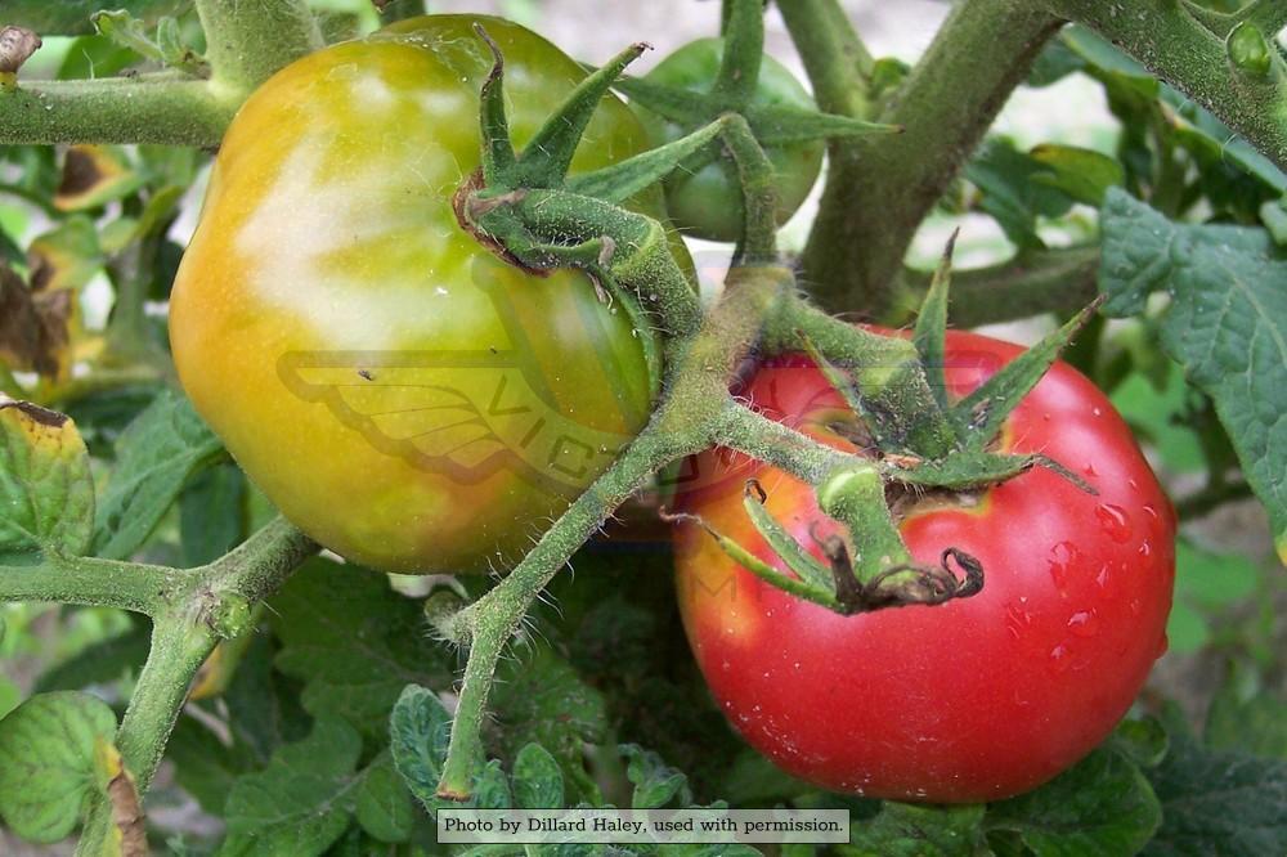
Is the unripe green tomato located at <402, 305> more remote from the camera than the small green tomato in background located at <720, 178>? Answer: No.
Is point <1121, 256> more remote from the camera than the thick green stem located at <611, 489>? Answer: Yes.
Is point <286, 299> more remote from the camera than point <279, 45>? Answer: No.
How much distance lies between the red tomato located at <962, 653> and the unripe green tomato located at <402, 305>, point to point in mm? Answer: Approximately 100 mm.
Guess how far the red tomato located at <962, 653> is from the lens. In mm, please. Answer: Approximately 321 mm.
What's the distance between the small green tomato in background located at <720, 178> and point <1121, 256> in mm? Answer: Approximately 76 mm.
Depth of point <624, 348> from the viewer in mm? Answer: Approximately 325 mm.
